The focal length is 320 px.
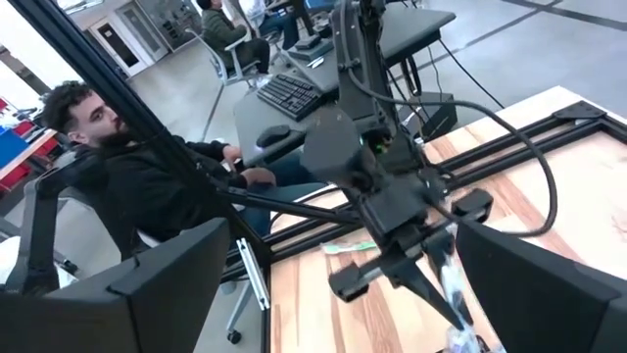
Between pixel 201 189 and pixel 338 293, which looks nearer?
pixel 338 293

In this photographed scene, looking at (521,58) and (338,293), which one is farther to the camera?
(521,58)

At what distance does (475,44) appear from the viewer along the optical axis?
9.153 feet

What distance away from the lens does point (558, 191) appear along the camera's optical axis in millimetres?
555

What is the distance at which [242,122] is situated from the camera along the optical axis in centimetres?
125.4

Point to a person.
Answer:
(119, 186)

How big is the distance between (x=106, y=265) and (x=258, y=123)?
2445mm

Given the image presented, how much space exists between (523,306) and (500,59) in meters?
2.934

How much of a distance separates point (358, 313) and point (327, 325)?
5.9cm

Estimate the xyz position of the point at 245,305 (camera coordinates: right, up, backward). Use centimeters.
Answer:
(-36.5, -68.0, -169.4)

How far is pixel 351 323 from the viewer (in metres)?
0.551

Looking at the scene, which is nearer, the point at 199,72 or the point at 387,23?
the point at 387,23

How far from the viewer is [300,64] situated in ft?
3.953

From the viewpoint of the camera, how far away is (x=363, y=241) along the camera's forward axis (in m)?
0.663

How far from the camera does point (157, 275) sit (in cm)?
6.7

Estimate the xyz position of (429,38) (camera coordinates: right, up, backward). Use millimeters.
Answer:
(356, 427, -970)

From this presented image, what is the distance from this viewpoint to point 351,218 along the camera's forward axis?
68.1 cm

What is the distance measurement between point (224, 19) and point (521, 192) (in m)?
3.499
